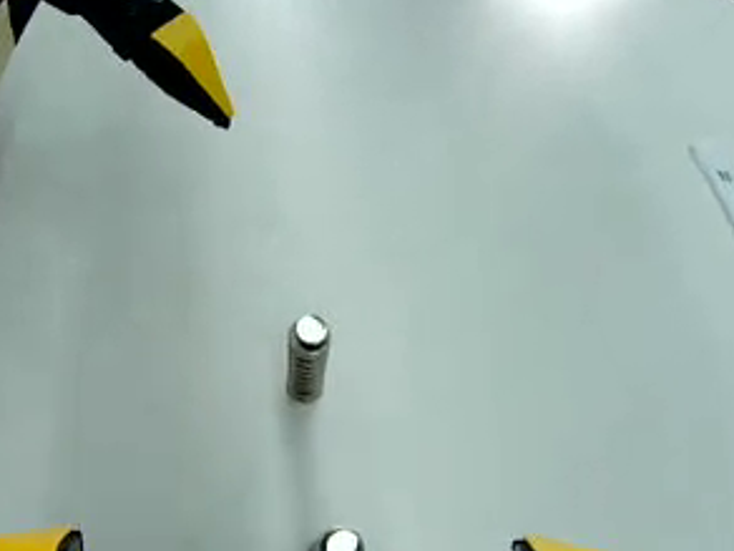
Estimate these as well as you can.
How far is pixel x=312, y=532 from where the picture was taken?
Depth: 20.1 centimeters.
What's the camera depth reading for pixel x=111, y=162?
That's 28.9 centimeters.
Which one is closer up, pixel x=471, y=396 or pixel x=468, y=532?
Should be pixel x=468, y=532.
